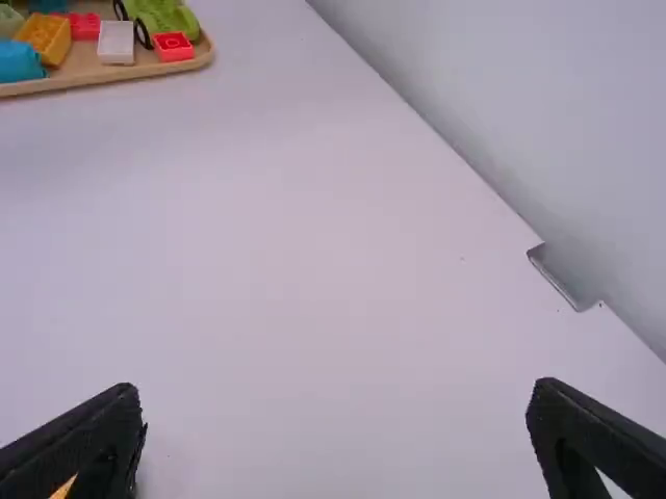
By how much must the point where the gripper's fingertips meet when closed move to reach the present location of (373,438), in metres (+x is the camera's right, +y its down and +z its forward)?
(0.023, 0.076, 0.151)

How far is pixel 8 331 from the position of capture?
247 mm

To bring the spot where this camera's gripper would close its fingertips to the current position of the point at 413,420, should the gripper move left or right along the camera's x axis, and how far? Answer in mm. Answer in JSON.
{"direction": "right", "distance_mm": 49}

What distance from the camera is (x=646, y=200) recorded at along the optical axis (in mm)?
306

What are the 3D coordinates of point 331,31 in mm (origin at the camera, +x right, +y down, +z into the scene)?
(-4, -290, 527)

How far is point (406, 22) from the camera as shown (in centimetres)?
45.2

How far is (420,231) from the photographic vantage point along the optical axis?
13.79 inches

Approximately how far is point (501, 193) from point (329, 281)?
0.224m

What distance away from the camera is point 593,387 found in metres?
0.291

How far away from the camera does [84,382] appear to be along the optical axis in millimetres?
237

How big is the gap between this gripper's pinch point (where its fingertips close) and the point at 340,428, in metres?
0.167

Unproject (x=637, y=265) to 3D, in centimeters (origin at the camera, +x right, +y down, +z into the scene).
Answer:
(24.5, 0.9, 32.6)

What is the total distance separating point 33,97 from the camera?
36.7 centimetres

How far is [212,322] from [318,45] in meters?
0.386

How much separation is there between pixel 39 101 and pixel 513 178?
45.0 cm

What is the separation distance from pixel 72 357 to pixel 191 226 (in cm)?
12.0

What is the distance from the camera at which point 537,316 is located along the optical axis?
319mm

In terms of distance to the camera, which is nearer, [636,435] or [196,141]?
[636,435]

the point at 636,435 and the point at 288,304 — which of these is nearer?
the point at 636,435

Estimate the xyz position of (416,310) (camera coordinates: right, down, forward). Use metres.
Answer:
(0.061, 0.042, 0.303)

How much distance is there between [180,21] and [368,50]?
22.7 cm

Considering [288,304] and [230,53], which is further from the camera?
[230,53]

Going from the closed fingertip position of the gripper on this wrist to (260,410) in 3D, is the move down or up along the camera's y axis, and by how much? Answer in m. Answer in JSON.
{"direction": "down", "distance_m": 0.059}

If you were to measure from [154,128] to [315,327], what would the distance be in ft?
0.790

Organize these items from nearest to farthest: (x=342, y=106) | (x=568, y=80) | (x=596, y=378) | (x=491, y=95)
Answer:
1. (x=596, y=378)
2. (x=568, y=80)
3. (x=491, y=95)
4. (x=342, y=106)

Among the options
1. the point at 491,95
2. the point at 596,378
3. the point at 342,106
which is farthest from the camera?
the point at 342,106

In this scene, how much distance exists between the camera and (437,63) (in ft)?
1.424
